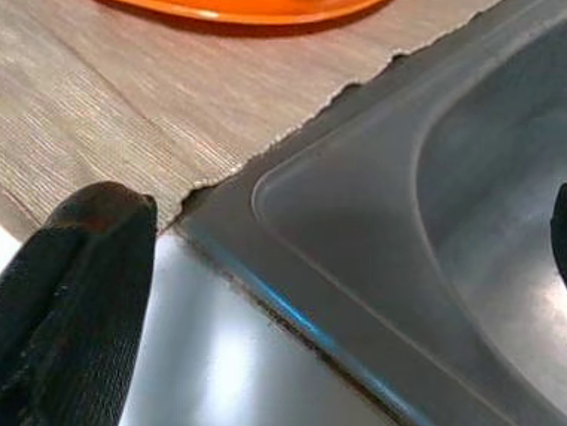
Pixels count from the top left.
[request] I wonder if the surface at (36, 29) is further away from the camera than the surface at (100, 186). (yes/no)
[reply] yes
[request] Can you measure the surface at (100, 186) to the surface at (226, 353)? Answer in inches. Number only.
[reply] 3.3
[request] checking depth order, the surface at (226, 353) or the surface at (545, 167) nearer the camera?
[reply] surface at (226, 353)
[request] What's the depth of the surface at (334, 376) in this frame? Answer in inches. Number only.
[reply] 6.4
